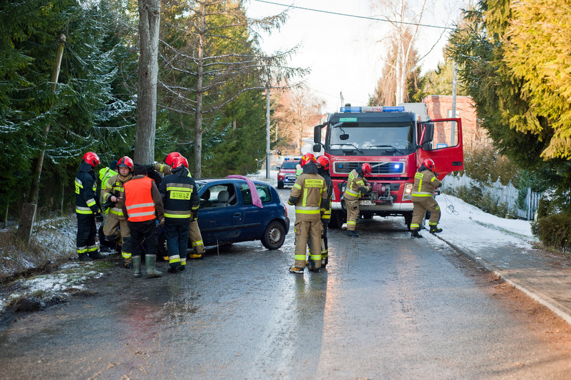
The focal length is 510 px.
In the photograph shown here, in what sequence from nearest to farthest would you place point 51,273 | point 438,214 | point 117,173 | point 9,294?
point 9,294 < point 51,273 < point 117,173 < point 438,214

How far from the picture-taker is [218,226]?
966 centimetres

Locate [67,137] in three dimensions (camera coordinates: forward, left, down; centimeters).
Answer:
(1327, 563, -134)

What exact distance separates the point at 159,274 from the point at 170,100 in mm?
12677

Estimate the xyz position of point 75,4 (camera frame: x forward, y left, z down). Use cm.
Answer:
(1231, 502, -444)

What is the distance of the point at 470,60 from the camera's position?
10.5 meters

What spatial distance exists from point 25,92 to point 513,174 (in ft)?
60.5

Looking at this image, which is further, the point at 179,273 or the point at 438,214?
the point at 438,214

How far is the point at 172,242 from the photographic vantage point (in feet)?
26.5

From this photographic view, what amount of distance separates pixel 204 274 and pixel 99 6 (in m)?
8.89

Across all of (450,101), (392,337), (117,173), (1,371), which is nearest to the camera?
(1,371)

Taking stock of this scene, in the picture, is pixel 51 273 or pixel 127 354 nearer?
pixel 127 354

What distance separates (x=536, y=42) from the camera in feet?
25.7

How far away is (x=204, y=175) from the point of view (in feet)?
95.6

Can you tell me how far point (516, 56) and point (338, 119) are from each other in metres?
6.29

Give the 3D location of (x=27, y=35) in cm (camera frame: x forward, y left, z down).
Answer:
(1135, 570, -340)

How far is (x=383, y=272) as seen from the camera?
27.7 ft

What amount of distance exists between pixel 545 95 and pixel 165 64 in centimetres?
1357

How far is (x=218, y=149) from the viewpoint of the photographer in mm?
30422

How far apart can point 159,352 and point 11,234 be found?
236 inches

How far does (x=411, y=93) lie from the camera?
4784cm

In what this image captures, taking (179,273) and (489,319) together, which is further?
(179,273)

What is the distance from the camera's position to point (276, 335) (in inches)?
204
